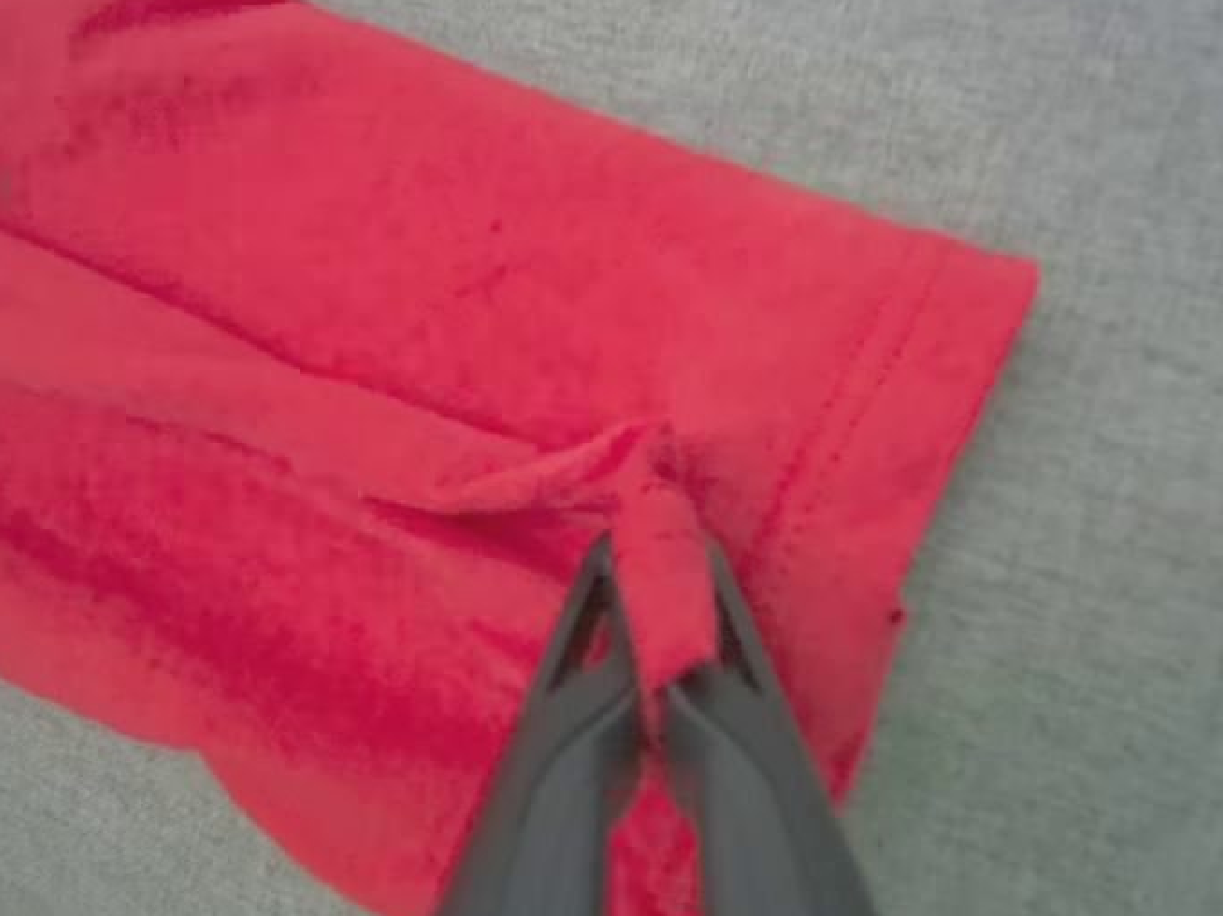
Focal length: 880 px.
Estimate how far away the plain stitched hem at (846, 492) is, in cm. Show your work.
True size ≈ 2.0 cm
Opposite edges: (794, 473), (926, 523)
Size in the image = √((926 − 794)² + (523 − 473)²) = 141 px
Depth = focal length × true size ÷ size in the image = 880 × 2.0 ÷ 141 = 12.5 cm
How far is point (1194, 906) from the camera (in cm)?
11.6
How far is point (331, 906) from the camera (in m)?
0.145
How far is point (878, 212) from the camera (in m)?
0.135
